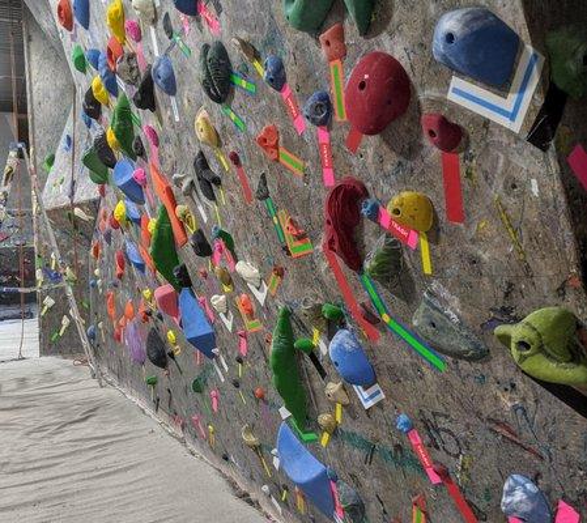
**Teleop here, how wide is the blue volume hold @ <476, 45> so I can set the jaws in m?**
approximately 0.21 metres

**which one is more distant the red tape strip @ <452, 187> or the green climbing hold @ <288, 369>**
the green climbing hold

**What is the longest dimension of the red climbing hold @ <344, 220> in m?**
approximately 0.27 metres

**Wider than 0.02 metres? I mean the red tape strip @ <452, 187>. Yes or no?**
yes

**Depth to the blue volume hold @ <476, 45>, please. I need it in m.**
approximately 2.15 metres

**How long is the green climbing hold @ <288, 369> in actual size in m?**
approximately 0.48 metres

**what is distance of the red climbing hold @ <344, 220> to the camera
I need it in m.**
approximately 2.75 metres

